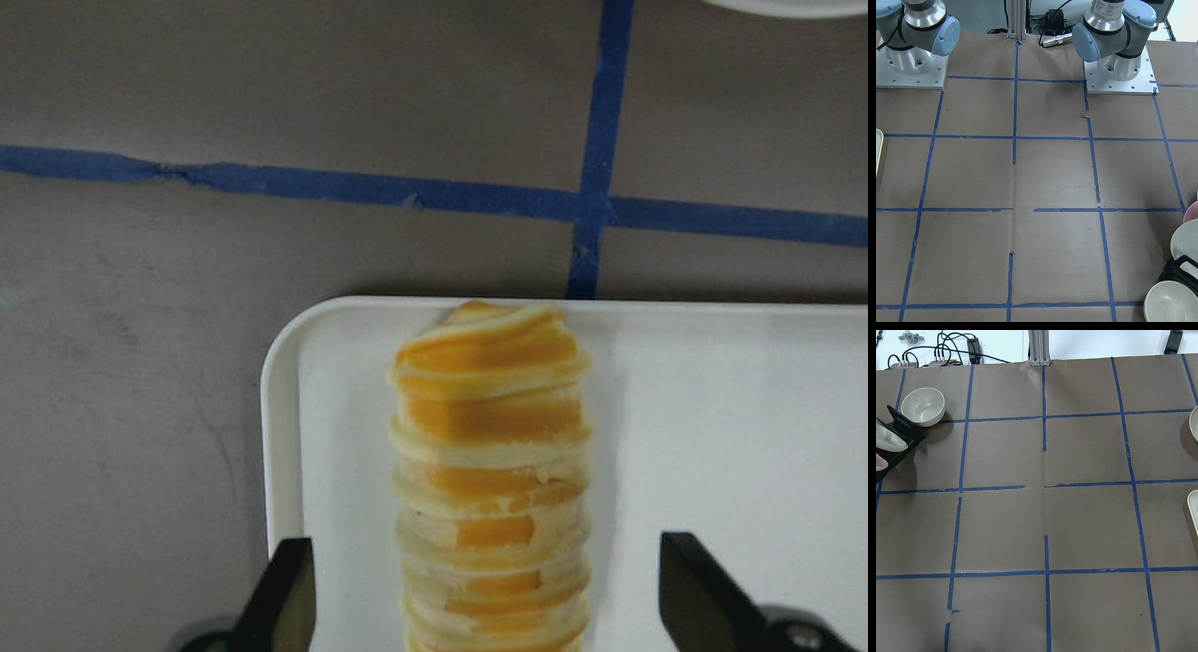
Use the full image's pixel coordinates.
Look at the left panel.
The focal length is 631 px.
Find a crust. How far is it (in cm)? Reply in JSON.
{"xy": [487, 599], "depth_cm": 19.9}
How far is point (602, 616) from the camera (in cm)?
24.6
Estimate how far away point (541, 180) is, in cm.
21.3
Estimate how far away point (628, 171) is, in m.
0.211
